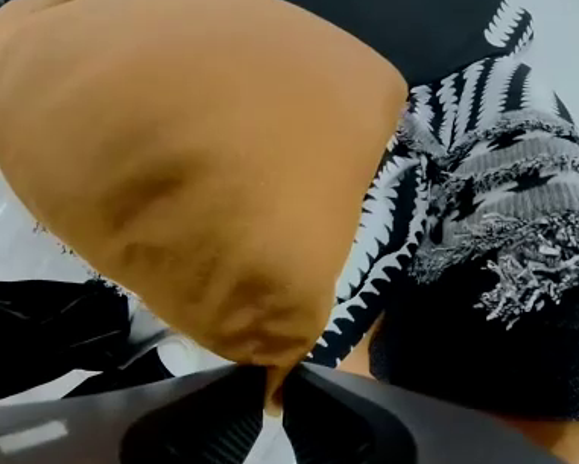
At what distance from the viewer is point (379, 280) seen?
0.258 metres

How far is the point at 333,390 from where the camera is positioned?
6.6 centimetres

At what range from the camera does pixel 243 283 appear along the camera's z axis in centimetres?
9.9

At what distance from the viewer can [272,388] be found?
92 mm

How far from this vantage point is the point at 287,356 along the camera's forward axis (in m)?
0.093

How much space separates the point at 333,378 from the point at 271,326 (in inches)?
1.35

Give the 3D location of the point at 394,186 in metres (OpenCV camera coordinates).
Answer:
(0.140, -0.063, 0.297)

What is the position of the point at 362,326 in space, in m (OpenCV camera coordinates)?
(0.084, 0.106, 0.243)

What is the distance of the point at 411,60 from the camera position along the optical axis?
1.297 ft

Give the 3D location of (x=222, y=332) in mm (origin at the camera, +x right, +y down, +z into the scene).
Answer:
(-30, 45, 96)

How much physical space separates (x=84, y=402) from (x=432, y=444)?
0.303ft

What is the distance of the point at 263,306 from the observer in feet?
0.318

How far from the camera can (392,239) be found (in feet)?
0.892

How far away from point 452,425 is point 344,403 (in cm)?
3.1

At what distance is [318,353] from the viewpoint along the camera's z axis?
0.227 metres
